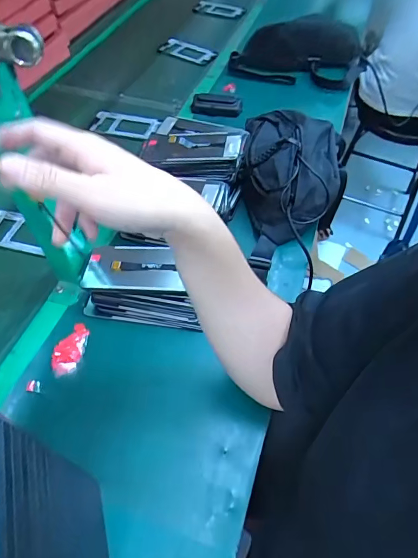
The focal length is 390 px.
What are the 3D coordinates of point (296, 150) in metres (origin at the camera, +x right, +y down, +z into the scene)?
(0.135, -0.199, 0.596)

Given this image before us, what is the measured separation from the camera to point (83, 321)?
538 mm

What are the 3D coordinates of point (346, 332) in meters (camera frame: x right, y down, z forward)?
(0.120, 0.047, 0.337)

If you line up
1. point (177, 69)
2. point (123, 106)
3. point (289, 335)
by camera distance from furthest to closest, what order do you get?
point (177, 69) > point (123, 106) > point (289, 335)

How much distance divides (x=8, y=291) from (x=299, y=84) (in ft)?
2.652

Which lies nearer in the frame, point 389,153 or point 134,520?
point 134,520

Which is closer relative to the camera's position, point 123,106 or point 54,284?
point 54,284

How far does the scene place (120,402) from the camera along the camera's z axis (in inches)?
19.07

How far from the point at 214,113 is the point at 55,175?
2.117 feet

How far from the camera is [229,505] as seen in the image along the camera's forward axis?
1.340ft

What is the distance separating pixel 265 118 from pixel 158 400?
0.527 metres

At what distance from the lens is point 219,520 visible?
15.80 inches

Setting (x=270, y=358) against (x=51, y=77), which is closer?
(x=270, y=358)

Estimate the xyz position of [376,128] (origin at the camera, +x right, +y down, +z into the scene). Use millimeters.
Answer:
(563, -505, 1297)

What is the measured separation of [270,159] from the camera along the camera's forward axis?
61.6cm

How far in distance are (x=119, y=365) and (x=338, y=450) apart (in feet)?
0.973

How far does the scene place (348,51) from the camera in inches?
37.65

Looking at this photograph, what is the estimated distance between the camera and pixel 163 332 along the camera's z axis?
1.754 ft

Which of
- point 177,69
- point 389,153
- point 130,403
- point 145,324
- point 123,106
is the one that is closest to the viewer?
point 130,403

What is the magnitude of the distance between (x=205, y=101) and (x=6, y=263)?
525mm

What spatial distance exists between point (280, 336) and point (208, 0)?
129.6 cm

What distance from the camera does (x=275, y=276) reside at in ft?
1.916

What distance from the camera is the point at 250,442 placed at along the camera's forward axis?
446 millimetres
